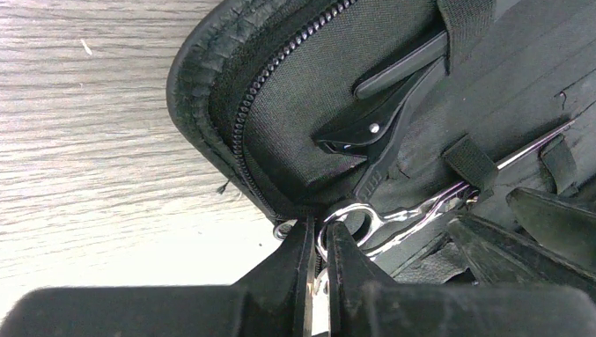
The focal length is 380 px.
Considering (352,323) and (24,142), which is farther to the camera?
(24,142)

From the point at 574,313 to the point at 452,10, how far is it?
105 mm

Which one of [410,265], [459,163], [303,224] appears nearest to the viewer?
[303,224]

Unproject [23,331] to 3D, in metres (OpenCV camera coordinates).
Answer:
(-0.023, 0.014, 0.033)

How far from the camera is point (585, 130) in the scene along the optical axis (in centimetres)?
18.4

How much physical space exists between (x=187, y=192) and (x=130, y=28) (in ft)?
0.194

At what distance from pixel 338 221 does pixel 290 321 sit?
0.251ft

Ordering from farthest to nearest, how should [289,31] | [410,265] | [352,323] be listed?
1. [410,265]
2. [289,31]
3. [352,323]

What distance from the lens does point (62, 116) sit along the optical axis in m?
0.116

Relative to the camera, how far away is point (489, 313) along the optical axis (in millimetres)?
31

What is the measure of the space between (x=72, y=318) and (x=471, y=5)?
4.93 inches

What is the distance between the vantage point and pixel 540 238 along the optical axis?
0.560 ft

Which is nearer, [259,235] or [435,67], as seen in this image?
[435,67]

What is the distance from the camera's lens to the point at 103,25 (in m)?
0.107

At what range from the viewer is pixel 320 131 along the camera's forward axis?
13.2 centimetres

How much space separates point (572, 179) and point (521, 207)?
0.151 ft

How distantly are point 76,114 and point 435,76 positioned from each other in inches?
4.49

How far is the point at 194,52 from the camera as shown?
0.361 feet

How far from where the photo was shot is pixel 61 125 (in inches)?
4.61

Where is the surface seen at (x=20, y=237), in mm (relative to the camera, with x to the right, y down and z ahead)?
(-92, 23, 132)

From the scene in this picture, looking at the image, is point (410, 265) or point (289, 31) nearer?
point (289, 31)

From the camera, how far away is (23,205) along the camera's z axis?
12.6cm

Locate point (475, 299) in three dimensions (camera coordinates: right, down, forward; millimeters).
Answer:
(16, 12, 32)
